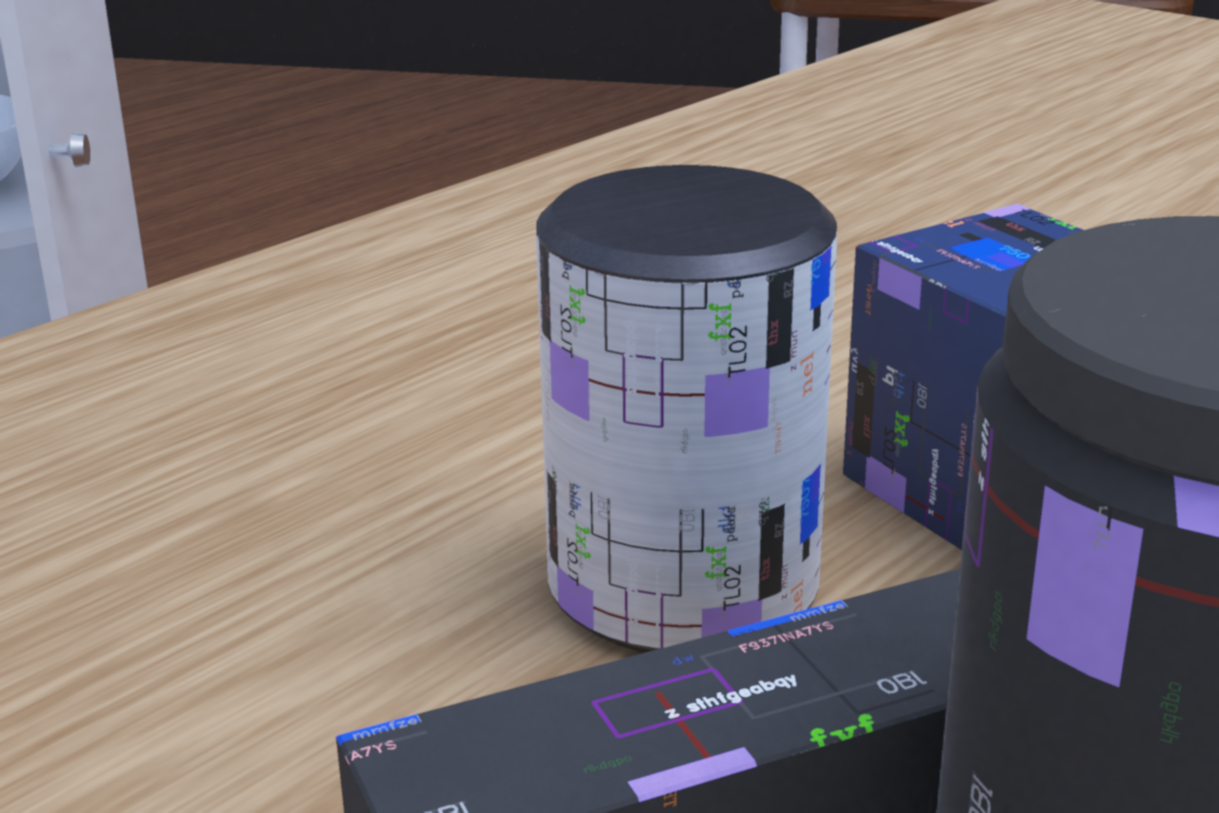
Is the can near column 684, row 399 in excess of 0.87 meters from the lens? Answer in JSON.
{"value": false}
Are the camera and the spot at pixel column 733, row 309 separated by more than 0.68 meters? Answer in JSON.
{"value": false}
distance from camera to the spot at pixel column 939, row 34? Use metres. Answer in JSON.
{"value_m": 0.998}
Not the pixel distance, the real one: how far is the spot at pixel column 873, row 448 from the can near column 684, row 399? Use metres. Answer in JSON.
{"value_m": 0.122}
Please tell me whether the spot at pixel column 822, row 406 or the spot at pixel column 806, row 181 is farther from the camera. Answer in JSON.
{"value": "spot at pixel column 806, row 181"}
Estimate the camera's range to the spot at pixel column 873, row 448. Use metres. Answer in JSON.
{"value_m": 0.491}
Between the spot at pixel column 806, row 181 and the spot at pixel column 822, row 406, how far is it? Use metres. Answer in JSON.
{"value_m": 0.363}
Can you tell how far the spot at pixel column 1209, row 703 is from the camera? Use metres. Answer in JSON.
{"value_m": 0.249}
